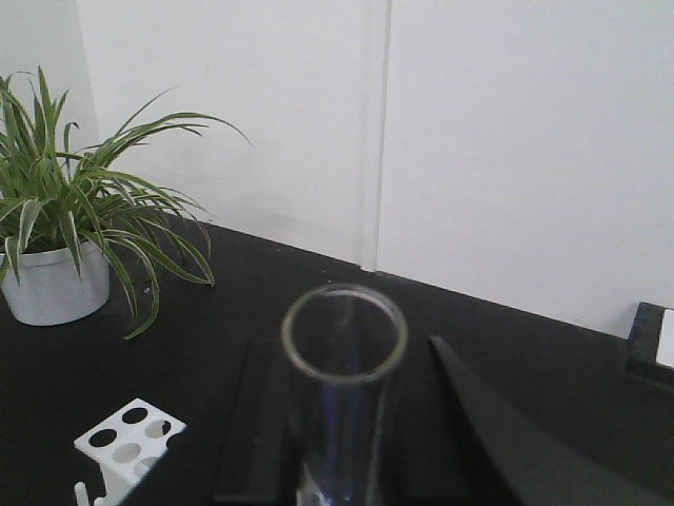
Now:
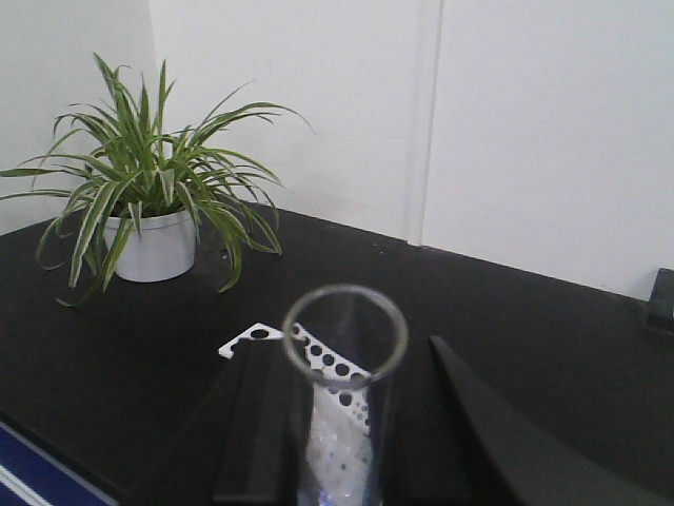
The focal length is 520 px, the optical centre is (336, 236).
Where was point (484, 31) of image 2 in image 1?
[436, 29]
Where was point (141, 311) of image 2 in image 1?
[30, 364]
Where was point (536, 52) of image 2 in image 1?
[495, 53]
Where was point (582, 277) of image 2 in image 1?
[553, 309]
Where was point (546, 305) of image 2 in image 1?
[510, 345]
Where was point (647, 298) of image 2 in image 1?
[625, 336]
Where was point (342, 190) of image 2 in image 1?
[289, 208]
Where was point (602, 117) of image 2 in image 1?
[571, 128]
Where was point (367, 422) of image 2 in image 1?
moved
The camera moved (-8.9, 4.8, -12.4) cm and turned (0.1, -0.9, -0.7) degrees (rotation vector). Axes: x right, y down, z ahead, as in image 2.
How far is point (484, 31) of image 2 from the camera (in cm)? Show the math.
In image 1: (436, 29)
Lens distortion: small
With the camera's turn undone = (436, 29) rotated by (-0.1, 0.9, 0.7) degrees = (447, 31)
Shift in x = 447 - 484 = -37 px
Pixels from centre = 447 - 336 = 111 px
Depth = (focal length * move right - pixels from centre * move ahead) / shift = (520 * (-8.9) - 111 * (-12.4)) / (-37) = (-4628 - (-1376.4)) / (-37) = -3251.6 / (-37) = 87.9 cm
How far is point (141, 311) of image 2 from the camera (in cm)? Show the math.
In image 1: (30, 364)
Lens distortion: small
With the camera's turn undone = (30, 364) rotated by (-0.1, 0.9, 0.7) degrees = (39, 360)
Shift in x = 39 - 141 = -102 px
Pixels from centre = 39 - 336 = -297 px
Depth = (focal length * move right - pixels from centre * move ahead) / shift = (520 * (-8.9) - (-297) * (-12.4)) / (-102) = (-4628 - 3682.8) / (-102) = -8310.8 / (-102) = 81.5 cm
